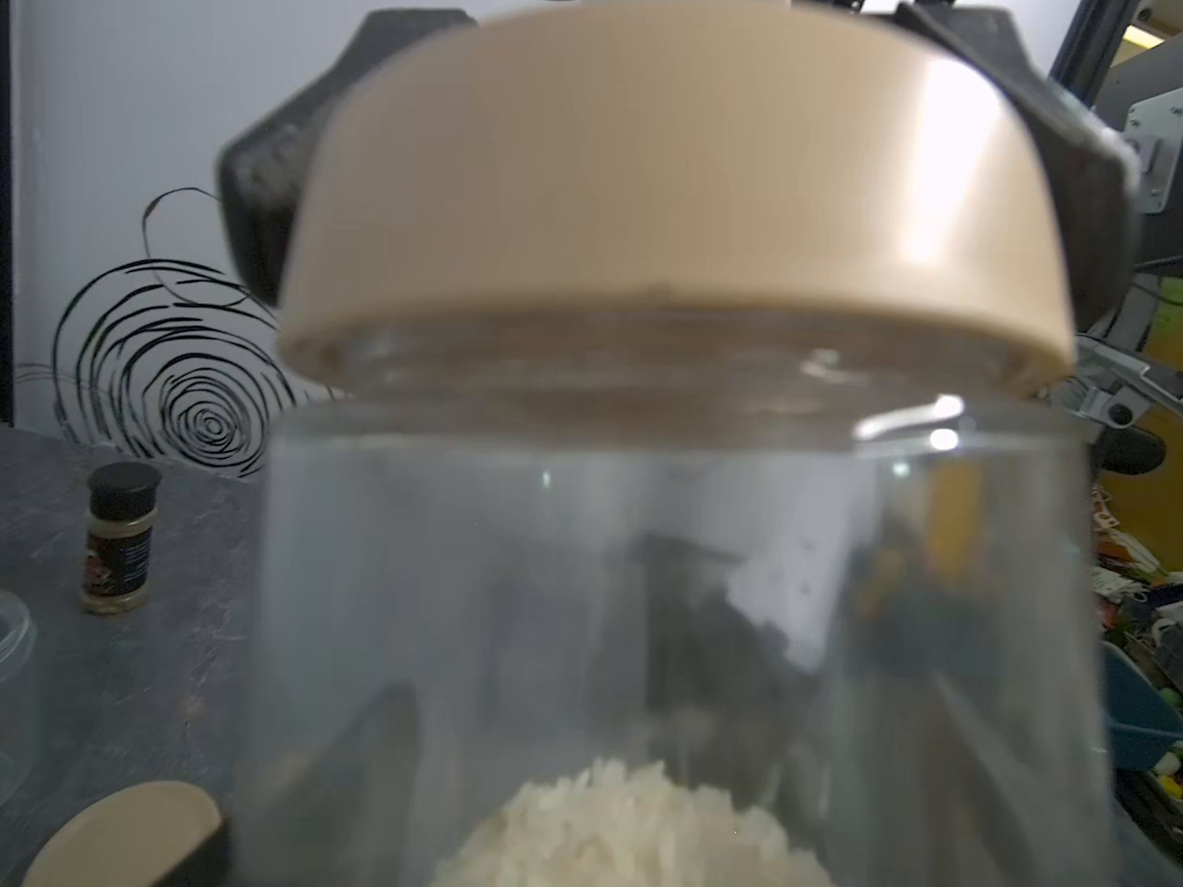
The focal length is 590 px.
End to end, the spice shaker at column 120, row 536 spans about 4 inches.
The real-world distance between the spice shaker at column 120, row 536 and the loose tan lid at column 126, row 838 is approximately 8 inches.
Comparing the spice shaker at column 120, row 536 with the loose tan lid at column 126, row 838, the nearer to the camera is the loose tan lid.
